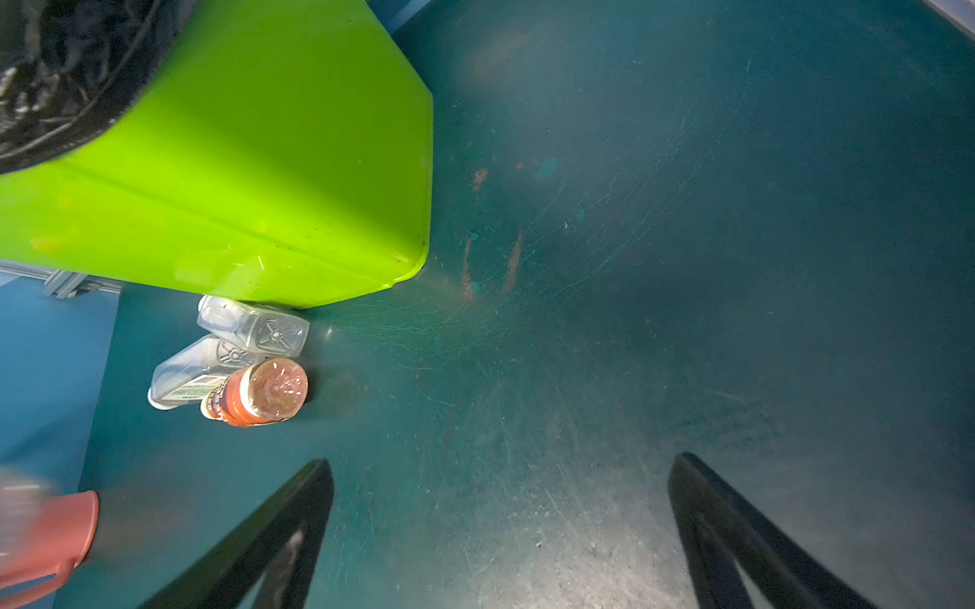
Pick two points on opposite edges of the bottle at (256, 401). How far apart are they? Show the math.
True size ≈ 5.3 cm
Edge pixels: (245, 368), (264, 424)
Size in the image = √((264 - 245)² + (424 - 368)²) = 59 px
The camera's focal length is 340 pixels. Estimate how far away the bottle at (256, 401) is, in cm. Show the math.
Depth = focal length · true size / size in the image = 340 · 5.3 / 59 = 30.5 cm
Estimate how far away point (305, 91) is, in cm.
22.8
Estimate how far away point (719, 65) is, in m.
0.253
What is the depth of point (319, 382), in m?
0.365
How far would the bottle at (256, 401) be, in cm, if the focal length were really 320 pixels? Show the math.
Depth = focal length · true size / size in the image = 320 · 5.3 / 59 = 28.7 cm
